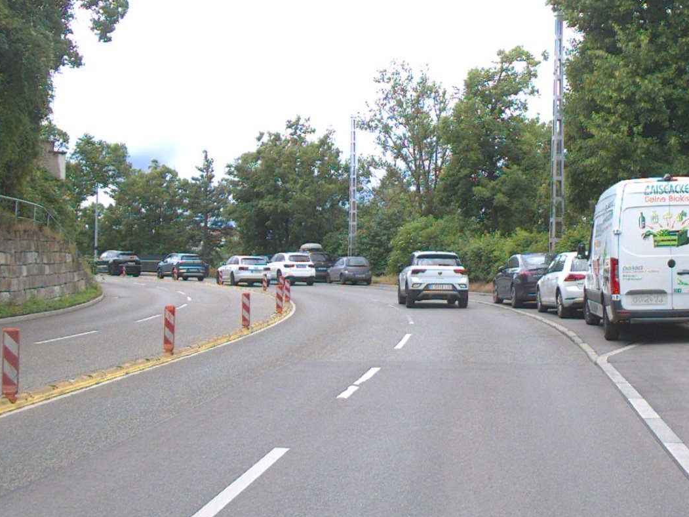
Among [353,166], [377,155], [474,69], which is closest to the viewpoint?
[474,69]

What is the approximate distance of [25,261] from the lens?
92.7ft

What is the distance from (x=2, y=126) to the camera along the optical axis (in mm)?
28874

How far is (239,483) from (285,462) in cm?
74

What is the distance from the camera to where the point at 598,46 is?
1360 inches

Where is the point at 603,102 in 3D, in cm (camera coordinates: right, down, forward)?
(820, -472, 3304)

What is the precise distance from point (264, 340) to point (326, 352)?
115 inches

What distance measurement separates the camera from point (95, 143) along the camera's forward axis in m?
54.0

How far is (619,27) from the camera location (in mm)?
33945

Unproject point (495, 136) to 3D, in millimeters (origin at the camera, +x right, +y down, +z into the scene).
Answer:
(7211, -5555, 49948)

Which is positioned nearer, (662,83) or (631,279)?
(631,279)

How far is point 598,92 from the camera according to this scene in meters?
33.3

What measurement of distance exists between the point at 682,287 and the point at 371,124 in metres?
53.5

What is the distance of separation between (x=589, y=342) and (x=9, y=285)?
15405 mm

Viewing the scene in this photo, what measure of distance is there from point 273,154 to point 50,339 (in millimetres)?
48075

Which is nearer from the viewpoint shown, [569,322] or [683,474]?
[683,474]

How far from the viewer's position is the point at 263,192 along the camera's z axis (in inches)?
2641

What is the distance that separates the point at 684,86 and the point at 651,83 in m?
1.06

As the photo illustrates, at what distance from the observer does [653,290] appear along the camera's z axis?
1682 cm

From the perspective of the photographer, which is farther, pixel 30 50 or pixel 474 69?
pixel 474 69

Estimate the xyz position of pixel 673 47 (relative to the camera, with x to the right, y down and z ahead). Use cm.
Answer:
(1048, -640, 3296)

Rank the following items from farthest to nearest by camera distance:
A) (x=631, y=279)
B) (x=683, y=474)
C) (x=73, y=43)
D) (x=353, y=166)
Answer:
(x=353, y=166) → (x=73, y=43) → (x=631, y=279) → (x=683, y=474)

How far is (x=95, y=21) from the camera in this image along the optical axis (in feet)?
104
